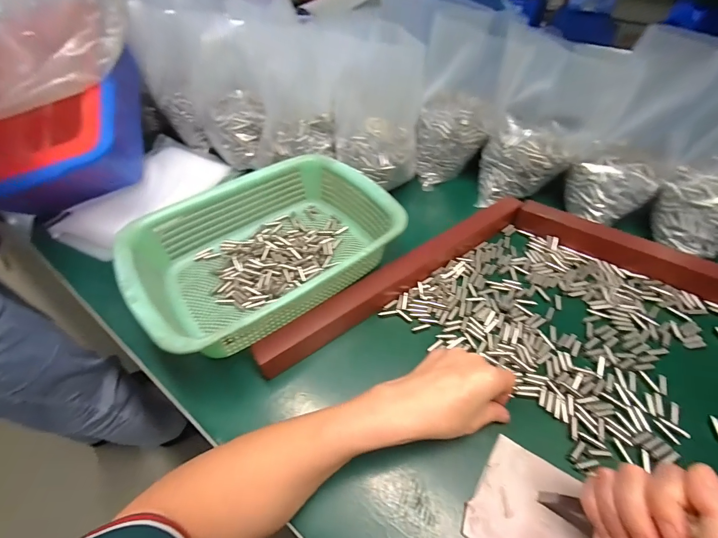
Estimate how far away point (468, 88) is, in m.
0.482
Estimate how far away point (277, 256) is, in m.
0.360
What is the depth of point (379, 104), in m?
0.424
